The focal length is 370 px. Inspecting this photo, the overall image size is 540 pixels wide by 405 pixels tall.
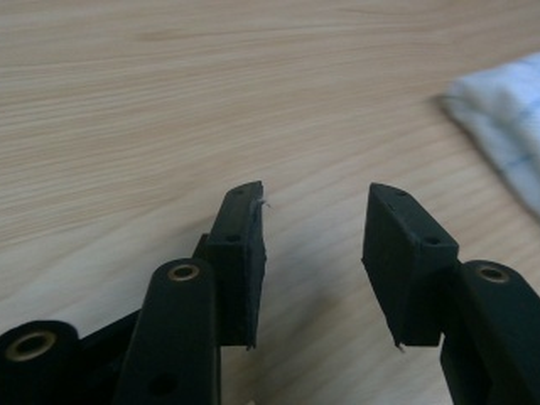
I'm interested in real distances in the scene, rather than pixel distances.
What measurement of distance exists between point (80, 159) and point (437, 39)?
0.205m

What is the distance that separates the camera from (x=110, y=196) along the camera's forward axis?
12.6 centimetres

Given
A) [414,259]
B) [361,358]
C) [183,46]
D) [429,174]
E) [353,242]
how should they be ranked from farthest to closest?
[183,46], [429,174], [353,242], [361,358], [414,259]

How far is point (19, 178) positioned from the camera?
4.92 inches

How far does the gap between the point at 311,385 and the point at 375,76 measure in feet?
0.487

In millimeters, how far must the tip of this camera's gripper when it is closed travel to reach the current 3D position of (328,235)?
17

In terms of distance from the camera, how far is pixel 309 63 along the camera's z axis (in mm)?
183

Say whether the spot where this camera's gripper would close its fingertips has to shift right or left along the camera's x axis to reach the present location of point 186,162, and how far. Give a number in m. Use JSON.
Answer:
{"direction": "left", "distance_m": 0.044}

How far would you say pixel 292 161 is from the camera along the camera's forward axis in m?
0.145

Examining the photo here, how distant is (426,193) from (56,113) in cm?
14.8

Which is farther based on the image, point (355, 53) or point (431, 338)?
point (355, 53)

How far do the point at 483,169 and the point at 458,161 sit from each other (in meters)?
0.012

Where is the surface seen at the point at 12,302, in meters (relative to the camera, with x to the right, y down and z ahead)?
(-0.071, 0.028, 0.103)

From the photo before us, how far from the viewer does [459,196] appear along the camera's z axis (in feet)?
0.481

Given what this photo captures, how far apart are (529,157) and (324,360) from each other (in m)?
0.118

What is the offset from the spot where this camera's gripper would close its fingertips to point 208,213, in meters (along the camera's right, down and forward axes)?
(-0.034, -0.004, 0.014)

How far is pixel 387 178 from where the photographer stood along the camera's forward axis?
0.147m

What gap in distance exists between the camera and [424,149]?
6.28 inches

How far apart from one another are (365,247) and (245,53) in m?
0.121

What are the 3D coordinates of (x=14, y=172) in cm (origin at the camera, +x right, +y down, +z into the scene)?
(-8.6, -1.0, 12.6)

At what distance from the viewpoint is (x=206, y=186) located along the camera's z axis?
0.133 meters

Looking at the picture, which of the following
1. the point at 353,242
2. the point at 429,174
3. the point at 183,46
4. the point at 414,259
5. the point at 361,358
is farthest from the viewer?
the point at 183,46

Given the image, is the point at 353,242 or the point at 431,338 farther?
the point at 353,242

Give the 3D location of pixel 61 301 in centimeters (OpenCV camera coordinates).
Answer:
(-5.9, 2.8, 10.5)

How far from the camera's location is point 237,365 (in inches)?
3.98

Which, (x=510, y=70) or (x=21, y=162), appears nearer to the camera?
(x=21, y=162)

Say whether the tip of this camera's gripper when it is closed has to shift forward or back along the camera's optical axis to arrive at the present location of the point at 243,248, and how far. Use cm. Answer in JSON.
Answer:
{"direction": "back", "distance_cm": 3.9}
